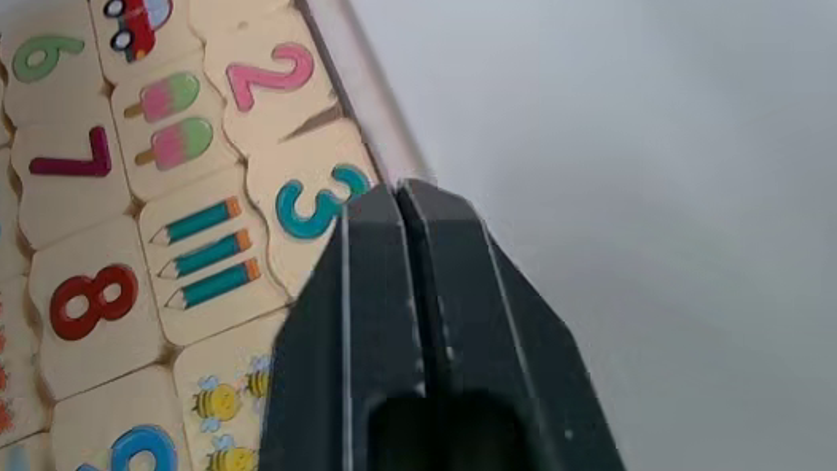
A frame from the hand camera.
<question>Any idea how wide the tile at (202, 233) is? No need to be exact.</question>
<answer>Best guess: 3 centimeters.</answer>
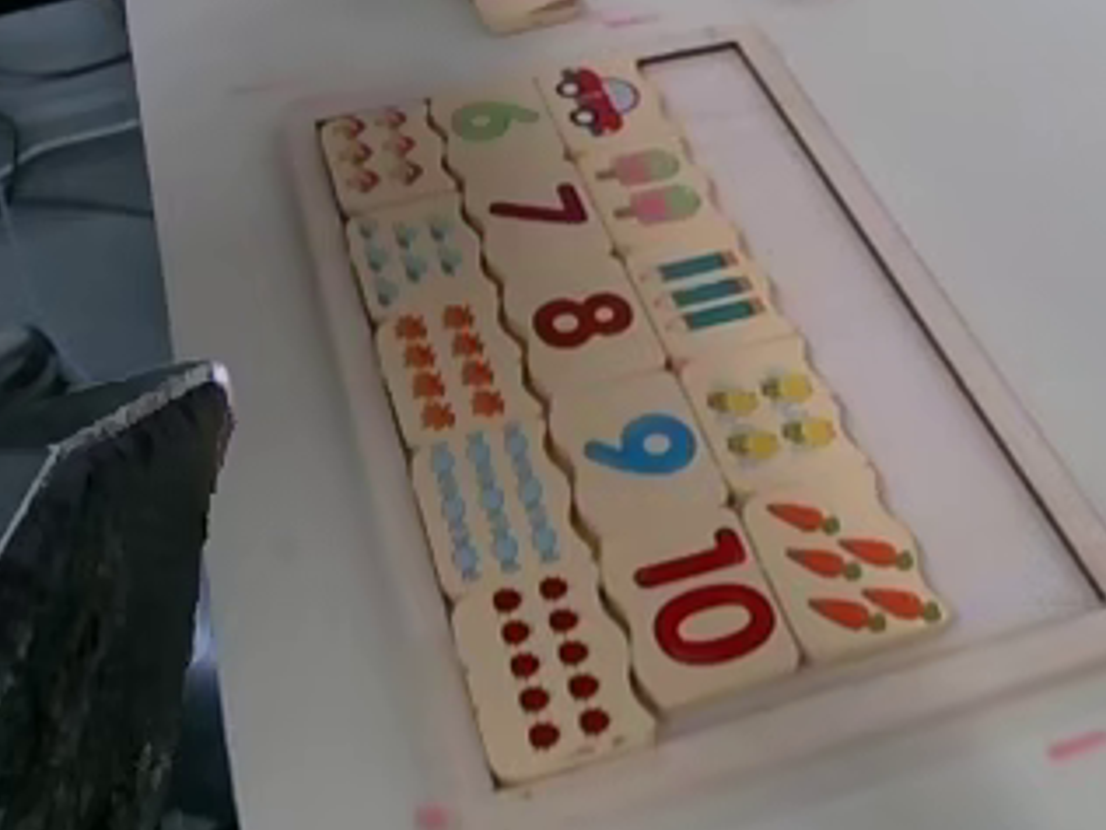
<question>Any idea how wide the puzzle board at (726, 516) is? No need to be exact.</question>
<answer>Best guess: 13 centimeters.</answer>
